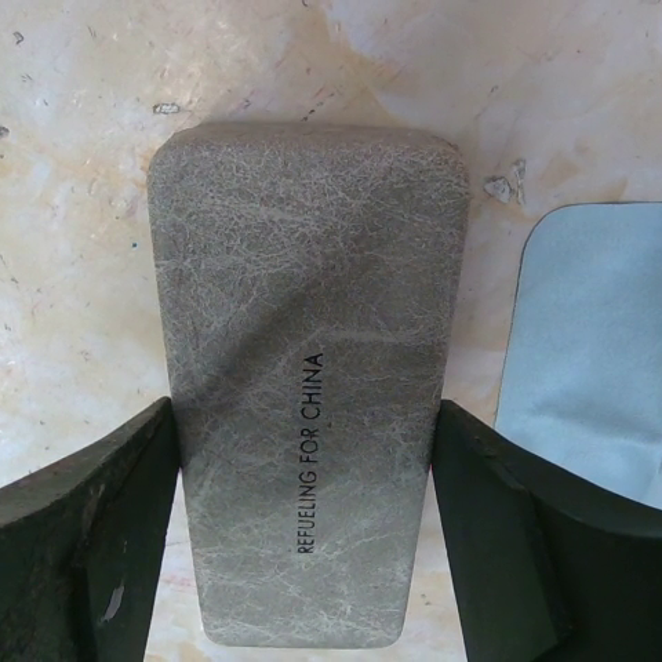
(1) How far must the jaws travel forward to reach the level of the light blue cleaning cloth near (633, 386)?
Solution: 16 millimeters
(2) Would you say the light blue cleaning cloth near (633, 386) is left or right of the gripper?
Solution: right
